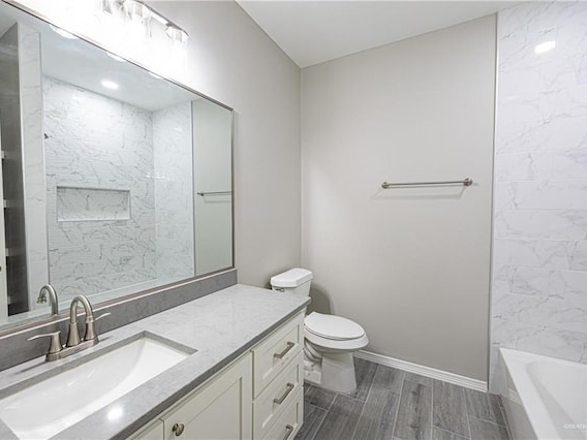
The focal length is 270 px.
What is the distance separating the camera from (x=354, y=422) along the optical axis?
5.26ft

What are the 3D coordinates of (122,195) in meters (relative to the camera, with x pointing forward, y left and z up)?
(1.15, 0.74, 0.10)

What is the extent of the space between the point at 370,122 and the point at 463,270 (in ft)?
4.39

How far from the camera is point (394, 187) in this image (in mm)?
2123

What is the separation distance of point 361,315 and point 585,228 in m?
1.55

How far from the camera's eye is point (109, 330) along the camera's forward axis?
103 centimetres

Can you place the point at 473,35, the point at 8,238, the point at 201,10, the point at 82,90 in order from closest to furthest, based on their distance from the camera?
the point at 8,238, the point at 82,90, the point at 201,10, the point at 473,35

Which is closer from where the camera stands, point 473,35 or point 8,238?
point 8,238

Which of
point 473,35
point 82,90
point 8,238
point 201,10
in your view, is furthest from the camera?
point 473,35

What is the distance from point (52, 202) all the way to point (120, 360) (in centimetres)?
60

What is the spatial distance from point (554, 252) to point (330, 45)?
214 centimetres

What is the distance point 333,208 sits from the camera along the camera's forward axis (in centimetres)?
240

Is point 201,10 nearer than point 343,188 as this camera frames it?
Yes

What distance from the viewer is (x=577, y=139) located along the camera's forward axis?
158 cm

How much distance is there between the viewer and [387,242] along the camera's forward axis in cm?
217

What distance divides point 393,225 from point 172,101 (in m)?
1.75

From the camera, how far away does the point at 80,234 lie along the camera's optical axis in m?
1.01

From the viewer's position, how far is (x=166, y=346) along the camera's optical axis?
977 millimetres

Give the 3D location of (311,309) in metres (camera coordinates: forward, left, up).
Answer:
(2.52, -0.17, -0.85)

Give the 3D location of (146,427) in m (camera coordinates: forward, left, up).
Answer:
(0.64, 0.36, -0.50)

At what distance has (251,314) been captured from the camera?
3.97ft

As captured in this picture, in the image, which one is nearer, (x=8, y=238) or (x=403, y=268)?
(x=8, y=238)

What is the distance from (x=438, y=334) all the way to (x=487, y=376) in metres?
0.38
